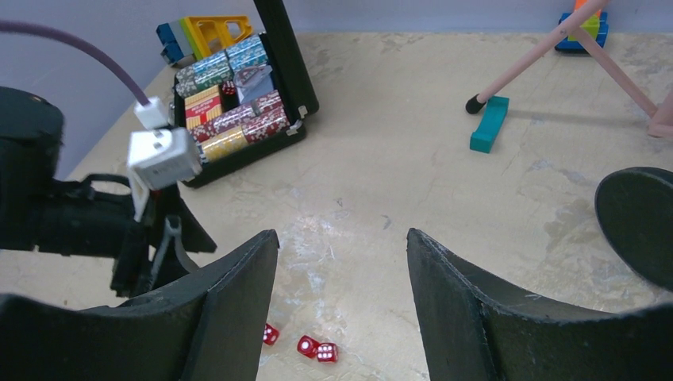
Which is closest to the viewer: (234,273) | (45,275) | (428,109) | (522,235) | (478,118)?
(234,273)

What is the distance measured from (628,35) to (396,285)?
47.5 cm

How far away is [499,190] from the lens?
0.400 meters

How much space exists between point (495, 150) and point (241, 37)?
0.571m

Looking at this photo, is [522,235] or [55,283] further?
[55,283]

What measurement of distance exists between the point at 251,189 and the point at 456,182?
0.942 ft

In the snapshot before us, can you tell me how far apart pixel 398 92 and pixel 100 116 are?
0.636 meters

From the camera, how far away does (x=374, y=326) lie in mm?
357

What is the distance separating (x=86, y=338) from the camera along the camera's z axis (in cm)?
4.2

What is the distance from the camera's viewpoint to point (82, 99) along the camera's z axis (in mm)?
693

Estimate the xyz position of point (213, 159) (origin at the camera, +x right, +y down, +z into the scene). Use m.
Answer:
(-0.195, -0.053, 0.515)

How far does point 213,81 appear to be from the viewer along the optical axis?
624 mm

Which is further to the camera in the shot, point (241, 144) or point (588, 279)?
point (241, 144)

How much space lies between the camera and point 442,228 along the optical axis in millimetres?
395

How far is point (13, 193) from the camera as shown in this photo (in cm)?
23.1

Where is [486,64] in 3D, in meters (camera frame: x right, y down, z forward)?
(0.216, -0.196, 0.514)

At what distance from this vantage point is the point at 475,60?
1.723 feet

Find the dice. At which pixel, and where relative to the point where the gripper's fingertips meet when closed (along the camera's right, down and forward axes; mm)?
[308,346], offset (-33, 127, 200)
